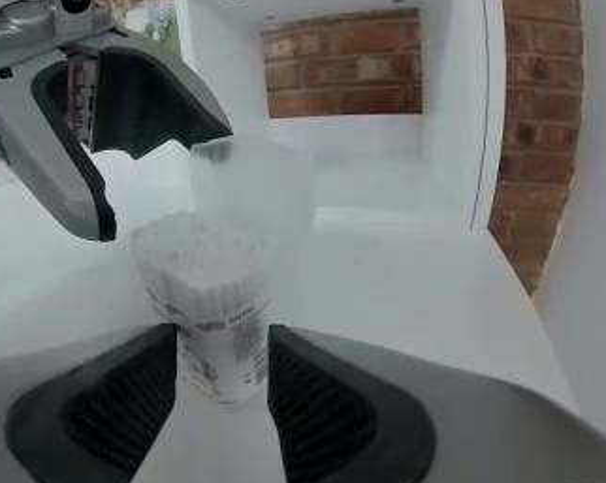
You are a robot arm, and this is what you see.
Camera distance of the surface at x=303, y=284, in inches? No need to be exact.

8 in

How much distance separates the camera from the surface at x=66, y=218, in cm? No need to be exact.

8 cm

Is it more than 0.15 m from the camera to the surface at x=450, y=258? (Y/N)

Y

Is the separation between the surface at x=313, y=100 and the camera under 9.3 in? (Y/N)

N

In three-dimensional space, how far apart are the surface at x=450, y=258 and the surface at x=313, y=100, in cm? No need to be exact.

42 cm

